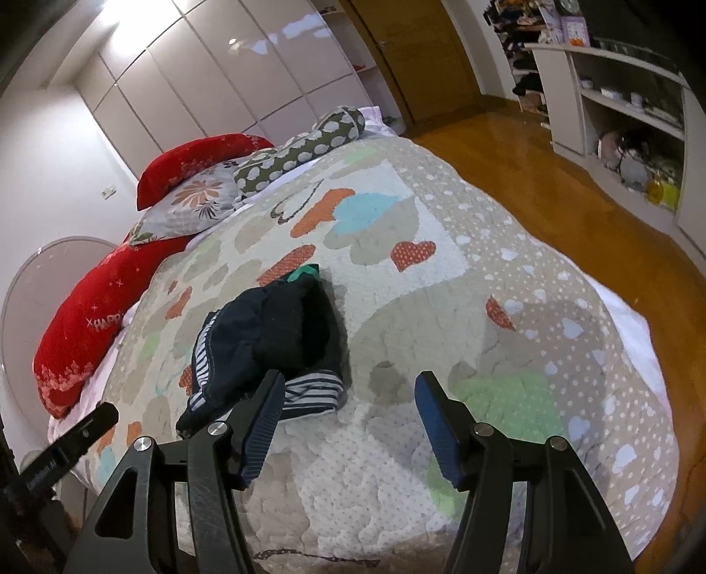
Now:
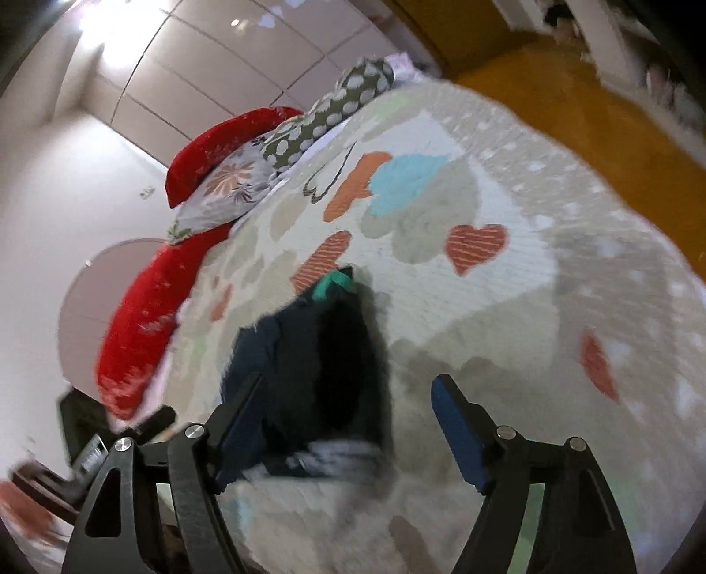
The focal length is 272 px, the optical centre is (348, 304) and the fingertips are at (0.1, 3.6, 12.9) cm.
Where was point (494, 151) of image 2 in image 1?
[435, 195]
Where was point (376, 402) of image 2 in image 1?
[338, 352]
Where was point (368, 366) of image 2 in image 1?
[332, 327]
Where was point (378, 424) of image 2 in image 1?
[340, 367]
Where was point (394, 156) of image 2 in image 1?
[356, 192]
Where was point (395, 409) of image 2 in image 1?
[351, 360]
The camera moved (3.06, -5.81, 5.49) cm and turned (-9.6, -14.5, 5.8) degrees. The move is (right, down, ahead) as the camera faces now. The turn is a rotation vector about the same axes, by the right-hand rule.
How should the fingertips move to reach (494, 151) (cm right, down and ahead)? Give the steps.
Match in image 1: (435, 195)
Lens distortion: too large to triangulate
Estimated depth ≈ 18.7 cm
Right of the camera ≈ 13.0 cm
Down from the camera ≈ -13.5 cm
Offset = (right, down, depth) - fingertips = (13.0, -13.5, 18.7) - (0.1, 3.6, 12.9) = (12.9, -17.1, 5.8) cm
Is that point where the fingertips would close? no
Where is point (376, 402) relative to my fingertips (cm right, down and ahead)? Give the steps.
Match in image 1: (338, 352)
Lens distortion: small
With the camera's turn undone = (338, 352) rotated by (9.6, 14.5, -5.8) degrees = (410, 304)
Shift in y = 304 - 402 = -98 px
Pixels from centre = 304 - 304 = 0 px
Depth = (focal length * move down - pixels from centre * move ahead) / shift = (272 * (-5.81) - 0 * 5.49) / (-98) = (-1580.32 - 0) / (-98) = -1580.32 / (-98) = 16.1 cm
Right of the camera ≈ 1.7 cm
Down from the camera ≈ 6.1 cm
Offset = (right, down, depth) - fingertips = (1.7, 6.1, 16.1) - (0.1, 3.6, 12.9) = (1.6, 2.5, 3.2) cm
Is that point where the fingertips would close? no
